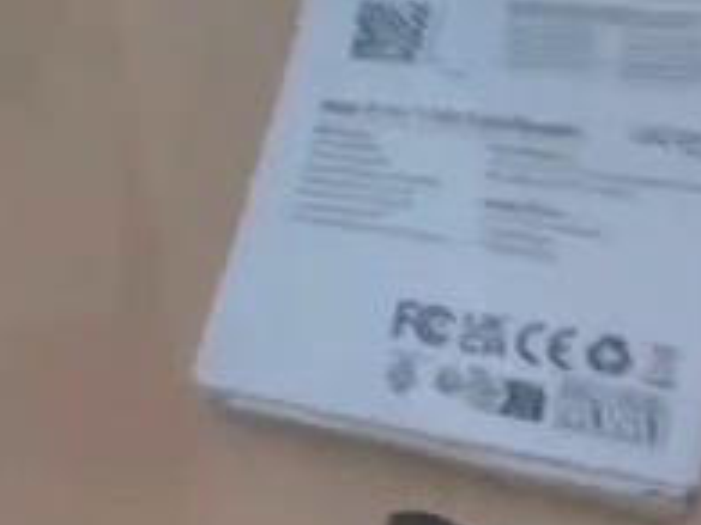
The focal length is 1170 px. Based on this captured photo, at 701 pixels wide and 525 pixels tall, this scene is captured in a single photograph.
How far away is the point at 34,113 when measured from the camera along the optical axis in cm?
25.2

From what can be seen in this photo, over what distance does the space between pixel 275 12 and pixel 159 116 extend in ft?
0.106

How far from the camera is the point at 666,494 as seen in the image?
0.187m

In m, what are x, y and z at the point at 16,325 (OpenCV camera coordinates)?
(-0.068, 0.012, 0.231)

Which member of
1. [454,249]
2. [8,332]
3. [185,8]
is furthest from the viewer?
[185,8]

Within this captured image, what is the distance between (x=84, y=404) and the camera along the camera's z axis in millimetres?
222

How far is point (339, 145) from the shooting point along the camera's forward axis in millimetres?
220

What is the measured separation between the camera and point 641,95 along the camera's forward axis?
0.216m

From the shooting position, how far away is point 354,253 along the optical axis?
210mm

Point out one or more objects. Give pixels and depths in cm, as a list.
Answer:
- white packet (512,167): 21.3 cm

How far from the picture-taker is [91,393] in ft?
0.729

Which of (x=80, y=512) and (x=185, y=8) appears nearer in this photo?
(x=80, y=512)

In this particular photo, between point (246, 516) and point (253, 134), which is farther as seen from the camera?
point (253, 134)

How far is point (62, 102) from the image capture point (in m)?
0.252

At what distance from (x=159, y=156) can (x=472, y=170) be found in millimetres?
67

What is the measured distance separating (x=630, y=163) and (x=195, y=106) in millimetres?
87

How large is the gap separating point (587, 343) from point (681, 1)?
0.066 m

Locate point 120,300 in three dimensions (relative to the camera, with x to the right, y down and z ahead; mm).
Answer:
(-46, 7, 230)
